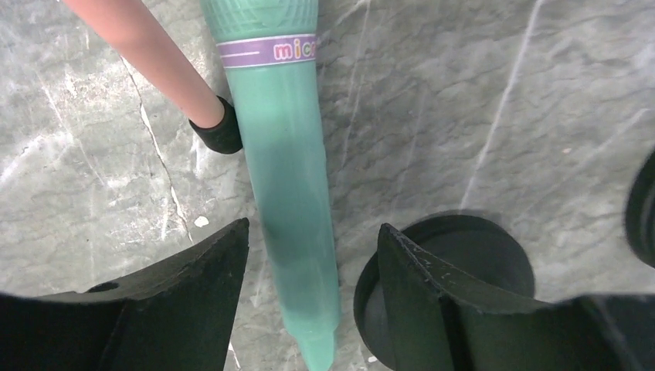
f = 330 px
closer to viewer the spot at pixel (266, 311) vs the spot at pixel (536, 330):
The spot at pixel (536, 330)
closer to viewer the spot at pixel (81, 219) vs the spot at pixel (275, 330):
The spot at pixel (81, 219)
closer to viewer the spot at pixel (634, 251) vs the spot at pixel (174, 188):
The spot at pixel (174, 188)
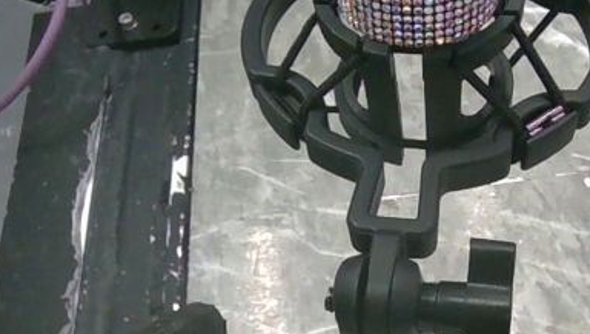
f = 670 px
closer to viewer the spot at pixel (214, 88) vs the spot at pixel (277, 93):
The spot at pixel (277, 93)
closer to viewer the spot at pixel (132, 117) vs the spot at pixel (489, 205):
The spot at pixel (489, 205)
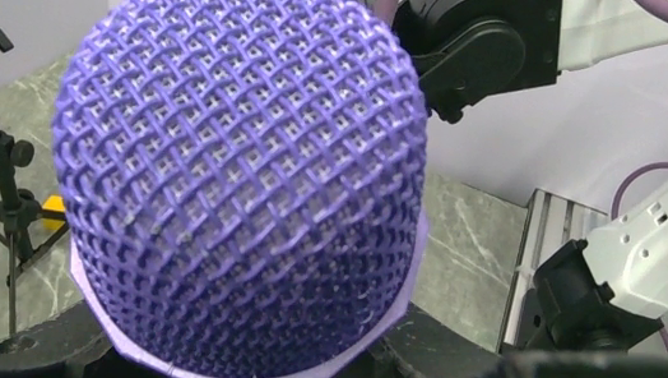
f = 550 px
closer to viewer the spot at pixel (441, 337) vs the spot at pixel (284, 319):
The spot at pixel (284, 319)
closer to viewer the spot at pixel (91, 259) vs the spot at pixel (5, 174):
The spot at pixel (91, 259)
